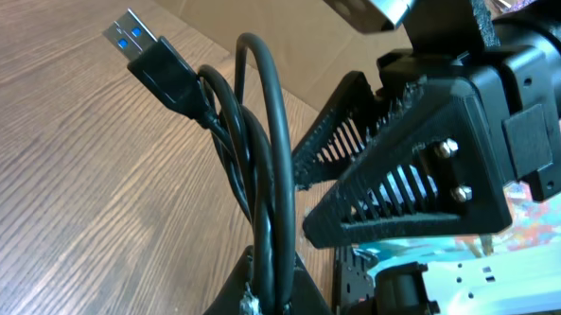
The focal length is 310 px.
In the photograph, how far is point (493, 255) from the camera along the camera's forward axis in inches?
13.37

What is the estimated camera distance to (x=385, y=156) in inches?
4.56

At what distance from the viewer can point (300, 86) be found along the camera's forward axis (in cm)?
82.7

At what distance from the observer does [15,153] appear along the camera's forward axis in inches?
14.50

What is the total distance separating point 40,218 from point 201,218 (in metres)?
0.193

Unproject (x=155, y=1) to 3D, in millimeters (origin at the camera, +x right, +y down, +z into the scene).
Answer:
(-311, -389, 751)

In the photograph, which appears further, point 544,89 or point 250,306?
point 544,89

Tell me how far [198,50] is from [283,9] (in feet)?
0.728

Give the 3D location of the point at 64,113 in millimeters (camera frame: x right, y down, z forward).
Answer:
(-313, -63, 437)

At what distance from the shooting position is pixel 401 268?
1.249ft

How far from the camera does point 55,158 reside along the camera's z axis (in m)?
0.391

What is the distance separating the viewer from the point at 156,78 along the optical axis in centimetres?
11.0

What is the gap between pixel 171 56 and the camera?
0.110 m

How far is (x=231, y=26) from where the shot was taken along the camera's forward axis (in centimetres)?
75.5

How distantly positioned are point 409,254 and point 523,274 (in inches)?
36.20

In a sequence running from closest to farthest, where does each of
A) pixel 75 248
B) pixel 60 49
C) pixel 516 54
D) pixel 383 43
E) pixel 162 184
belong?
pixel 516 54
pixel 75 248
pixel 162 184
pixel 60 49
pixel 383 43

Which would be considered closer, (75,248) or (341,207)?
(341,207)

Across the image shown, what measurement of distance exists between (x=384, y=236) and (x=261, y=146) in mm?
78

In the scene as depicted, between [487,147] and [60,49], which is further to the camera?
[60,49]

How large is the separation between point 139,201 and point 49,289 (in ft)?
0.459

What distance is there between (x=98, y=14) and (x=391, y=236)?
710 millimetres

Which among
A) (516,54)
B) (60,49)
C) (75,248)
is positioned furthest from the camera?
(60,49)

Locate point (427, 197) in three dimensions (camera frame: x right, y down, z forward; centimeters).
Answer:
(6.1, 1.6, 12.8)
